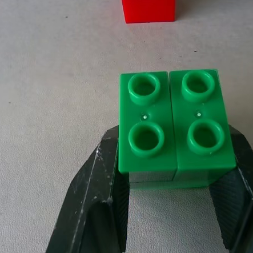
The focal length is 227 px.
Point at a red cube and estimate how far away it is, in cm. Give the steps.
Position in the image: (147, 0)
Opposite edges: (121, 1), (175, 1)
Size in pixels = 175 - 121 = 54 px
Physical size ≈ 3.4 cm
Distance = focal length * physical size / size in pixels = 227 * 3.4 / 54 = 14.3 cm
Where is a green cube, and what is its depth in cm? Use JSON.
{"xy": [177, 128], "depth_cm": 6.9}
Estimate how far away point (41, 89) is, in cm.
13.0
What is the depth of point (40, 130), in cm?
11.7
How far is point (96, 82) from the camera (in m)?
0.130
